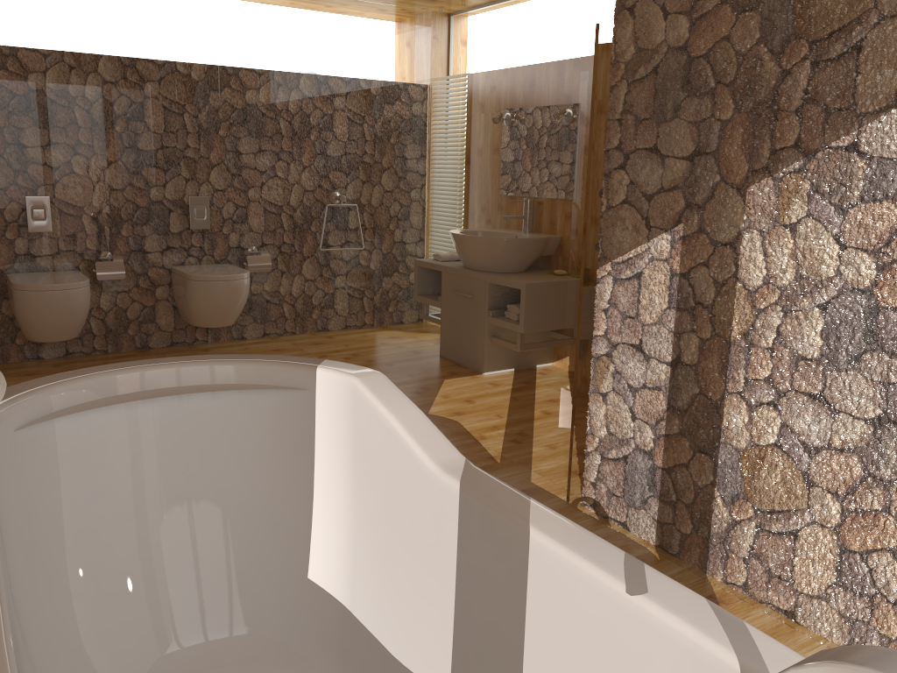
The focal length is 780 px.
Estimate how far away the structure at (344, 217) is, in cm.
523.6
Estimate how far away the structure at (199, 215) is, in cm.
478.2
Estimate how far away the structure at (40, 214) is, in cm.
431.1
